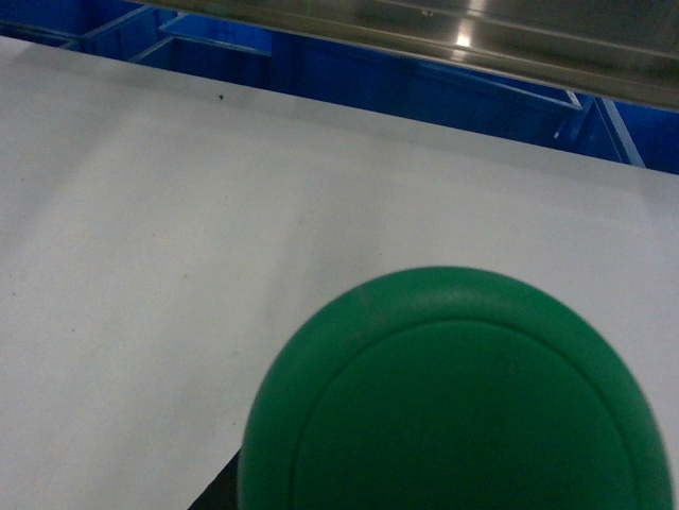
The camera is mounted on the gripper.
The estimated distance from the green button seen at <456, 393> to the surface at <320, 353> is 2.1 centimeters.
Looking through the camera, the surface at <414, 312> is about 6.5 centimeters away.
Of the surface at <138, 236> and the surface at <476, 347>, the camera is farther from the surface at <138, 236>.
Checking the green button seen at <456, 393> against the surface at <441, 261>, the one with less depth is the green button seen at <456, 393>.
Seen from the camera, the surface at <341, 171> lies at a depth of 35.4 centimeters.
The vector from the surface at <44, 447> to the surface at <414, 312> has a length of 23.9 centimeters.
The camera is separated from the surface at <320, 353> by 6.5 centimeters.
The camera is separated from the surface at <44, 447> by 21.5 centimeters.
